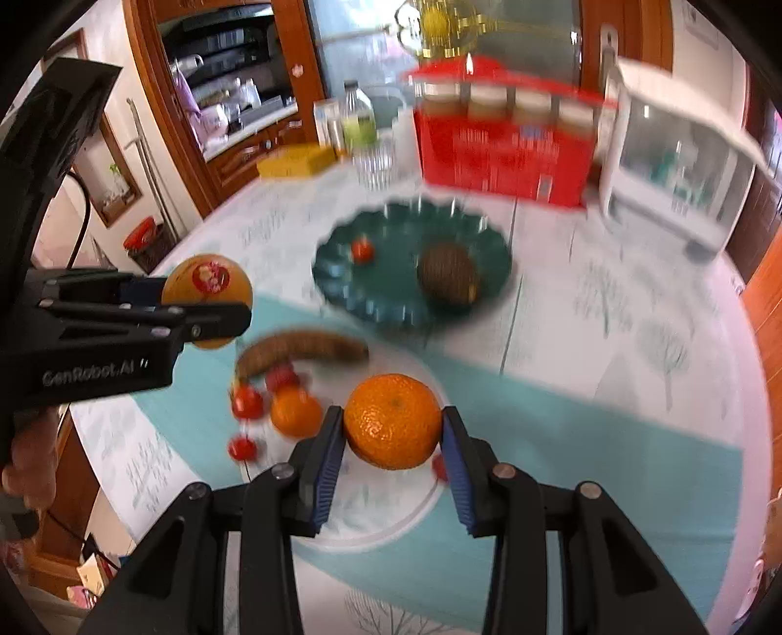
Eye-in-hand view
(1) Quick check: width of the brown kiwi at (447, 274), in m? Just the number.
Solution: 0.061
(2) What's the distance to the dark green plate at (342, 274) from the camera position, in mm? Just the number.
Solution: 359
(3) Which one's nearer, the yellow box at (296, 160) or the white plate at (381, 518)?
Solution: white plate
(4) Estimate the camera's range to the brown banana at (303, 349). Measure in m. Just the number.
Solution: 0.278
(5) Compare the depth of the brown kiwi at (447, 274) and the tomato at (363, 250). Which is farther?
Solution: tomato
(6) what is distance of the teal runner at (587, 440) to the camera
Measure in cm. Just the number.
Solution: 21.7
